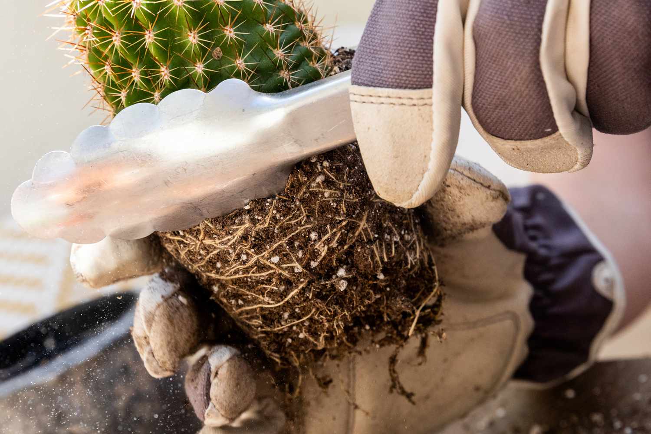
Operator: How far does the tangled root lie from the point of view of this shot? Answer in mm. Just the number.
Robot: 239
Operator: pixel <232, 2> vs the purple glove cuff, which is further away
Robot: purple glove cuff
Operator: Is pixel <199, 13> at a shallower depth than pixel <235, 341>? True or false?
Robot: true
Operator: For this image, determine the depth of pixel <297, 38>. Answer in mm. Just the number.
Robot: 236
